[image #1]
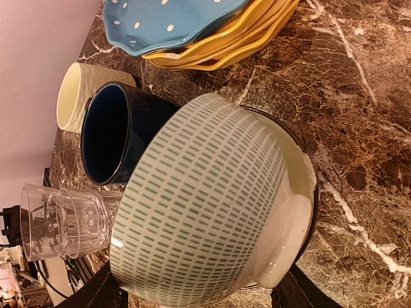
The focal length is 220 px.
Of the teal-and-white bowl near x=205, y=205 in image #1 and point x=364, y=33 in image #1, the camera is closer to the teal-and-white bowl near x=205, y=205 in image #1.
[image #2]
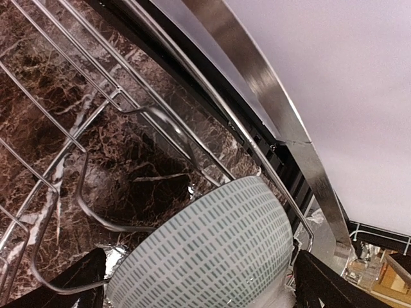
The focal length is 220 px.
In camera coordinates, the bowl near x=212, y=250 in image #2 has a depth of 2.8 inches.
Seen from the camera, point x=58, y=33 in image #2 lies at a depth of 4.6 inches.
